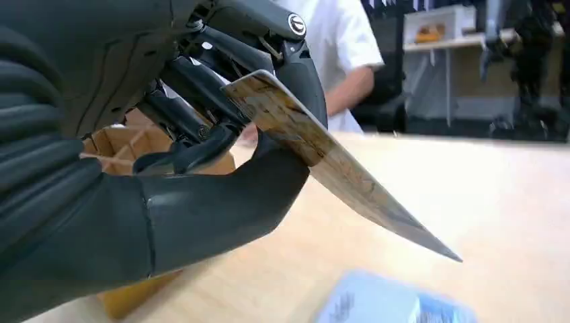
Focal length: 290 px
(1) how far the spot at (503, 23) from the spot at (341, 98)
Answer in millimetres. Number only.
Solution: 1189
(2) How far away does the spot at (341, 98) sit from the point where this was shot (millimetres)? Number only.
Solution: 722
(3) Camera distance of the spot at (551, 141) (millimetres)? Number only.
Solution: 1393
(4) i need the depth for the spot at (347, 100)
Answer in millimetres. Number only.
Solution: 727
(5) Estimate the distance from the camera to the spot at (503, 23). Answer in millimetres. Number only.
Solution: 1350
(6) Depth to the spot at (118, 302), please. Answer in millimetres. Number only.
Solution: 229
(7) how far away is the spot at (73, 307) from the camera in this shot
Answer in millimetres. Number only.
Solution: 250
